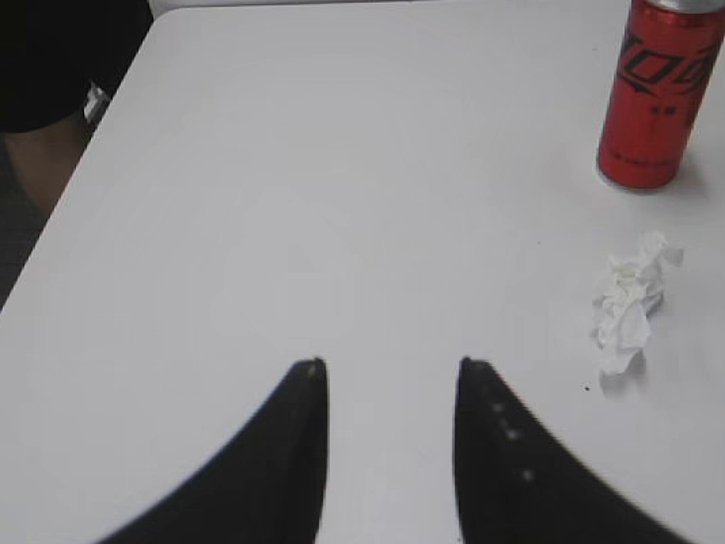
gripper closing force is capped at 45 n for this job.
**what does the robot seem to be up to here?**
it may be getting ready to pick something up off the table, but the gripper isn't holding anything yet.

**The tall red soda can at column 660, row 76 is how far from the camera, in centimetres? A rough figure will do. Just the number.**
39

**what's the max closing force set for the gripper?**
the closing force is capped at 45 n.

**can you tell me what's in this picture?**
a white table with a red can and a crumpled white tissue on the right side, and two dark gripper fingers at the bottom edge.

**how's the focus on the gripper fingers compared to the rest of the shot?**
fingers blurry, tabletop fairly sharp

